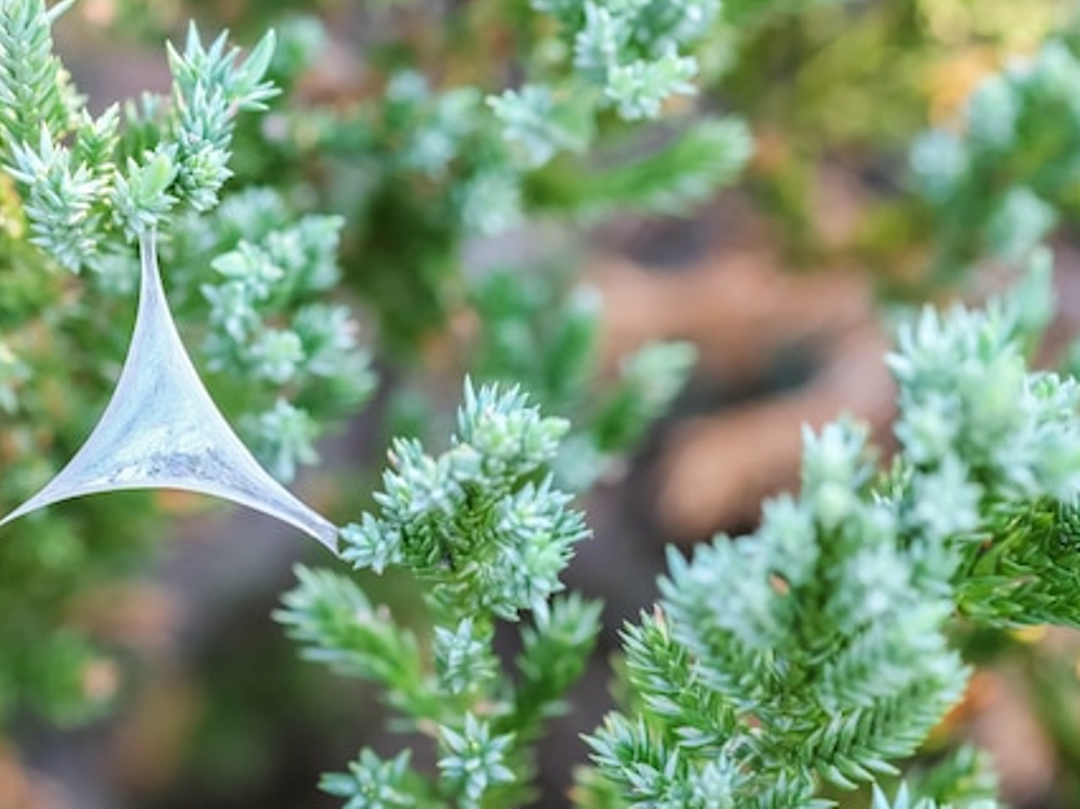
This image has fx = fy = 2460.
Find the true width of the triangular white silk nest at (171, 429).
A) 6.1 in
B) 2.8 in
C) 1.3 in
C
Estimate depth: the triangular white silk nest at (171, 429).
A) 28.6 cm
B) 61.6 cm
A
